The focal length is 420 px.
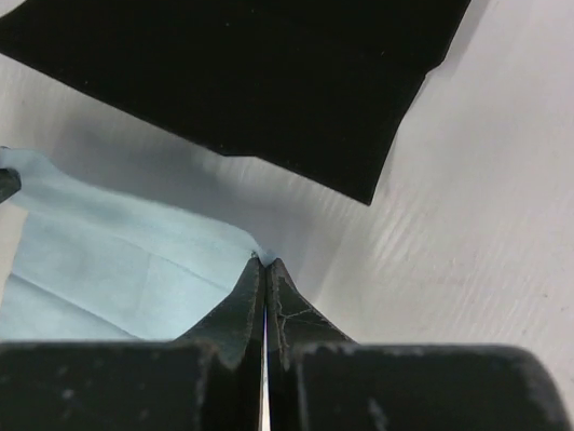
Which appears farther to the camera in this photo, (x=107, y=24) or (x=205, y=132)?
(x=107, y=24)

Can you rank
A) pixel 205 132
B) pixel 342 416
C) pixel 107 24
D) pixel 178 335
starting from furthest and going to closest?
pixel 178 335
pixel 107 24
pixel 205 132
pixel 342 416

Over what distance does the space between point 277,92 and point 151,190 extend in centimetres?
7.1

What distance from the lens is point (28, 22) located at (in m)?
0.159

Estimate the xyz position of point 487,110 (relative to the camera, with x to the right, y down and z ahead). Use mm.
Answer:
(78, -41, 166)

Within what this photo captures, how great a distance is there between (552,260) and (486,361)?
0.550ft

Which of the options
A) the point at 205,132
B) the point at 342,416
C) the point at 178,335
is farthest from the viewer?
the point at 178,335

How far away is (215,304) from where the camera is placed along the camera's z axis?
7.39 inches

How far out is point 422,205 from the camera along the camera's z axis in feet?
0.575

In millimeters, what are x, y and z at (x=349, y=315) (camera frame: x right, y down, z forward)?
(27, 44, 187)

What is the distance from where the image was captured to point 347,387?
0.106 feet

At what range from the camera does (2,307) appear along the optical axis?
20.5cm

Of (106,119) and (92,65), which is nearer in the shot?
(92,65)

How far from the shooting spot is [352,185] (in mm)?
151

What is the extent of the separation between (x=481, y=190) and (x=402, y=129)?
40mm

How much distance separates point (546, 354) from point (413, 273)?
66 mm

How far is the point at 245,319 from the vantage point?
9.0 centimetres

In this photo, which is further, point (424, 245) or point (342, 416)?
point (424, 245)

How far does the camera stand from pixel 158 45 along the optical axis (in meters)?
0.166

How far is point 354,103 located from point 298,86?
0.023 metres

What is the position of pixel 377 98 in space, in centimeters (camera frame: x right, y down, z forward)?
(3.5, -4.5, 16.4)

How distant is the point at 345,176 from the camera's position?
0.501ft

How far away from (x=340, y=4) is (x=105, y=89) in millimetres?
90
